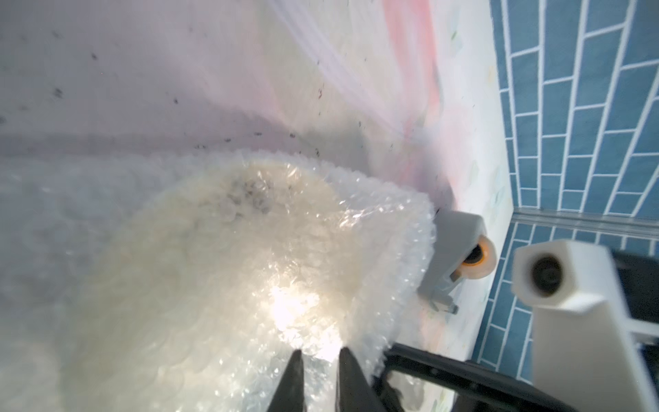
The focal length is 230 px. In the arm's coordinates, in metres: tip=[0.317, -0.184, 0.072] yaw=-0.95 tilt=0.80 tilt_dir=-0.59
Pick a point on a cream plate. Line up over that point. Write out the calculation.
Cream plate: pixel (228, 271)
Where the gripper would land: (264, 294)
Offset right in the picture: about -0.017 m
Offset up in the picture: about 0.017 m
Picture right, in the arm's axes = (cos(yaw), sin(yaw)) = (cos(-0.95), sin(-0.95)) = (0.582, -0.813)
Picture up, in the arm's axes = (-sin(yaw), cos(yaw)) = (0.813, 0.582)
Move = offset right * picture right + offset up * picture up = -0.017 * (0.582, -0.813) + 0.017 * (0.813, 0.582) = (0.004, 0.024) m
Target = tip + move = (0.317, -0.184) + (0.004, 0.024) = (0.321, -0.160) m
Distance to move = sqrt(0.004^2 + 0.024^2) = 0.024 m
Lined up before the move (within 0.02 m)? 0.024 >= 0.02, so no
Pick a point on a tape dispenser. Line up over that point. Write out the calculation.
Tape dispenser: pixel (459, 260)
Where the gripper would land: (264, 294)
Offset right in the picture: about 0.218 m
Offset up in the picture: about -0.034 m, after correcting for the viewing angle (in raw pixels, the point is above the landing spot)
Picture right, in the arm's axes = (cos(yaw), sin(yaw)) = (cos(-0.95), sin(-0.95)) = (0.582, -0.813)
Picture up, in the arm's axes = (-sin(yaw), cos(yaw)) = (0.813, 0.582)
Move = offset right * picture right + offset up * picture up = 0.218 * (0.582, -0.813) + (-0.034) * (0.813, 0.582) = (0.099, -0.197) m
Target = tip + move = (0.317, -0.184) + (0.099, -0.197) = (0.416, -0.381) m
Distance to move = sqrt(0.099^2 + (-0.197)^2) = 0.220 m
Lined up before the move (within 0.02 m)? 0.220 >= 0.02, so no
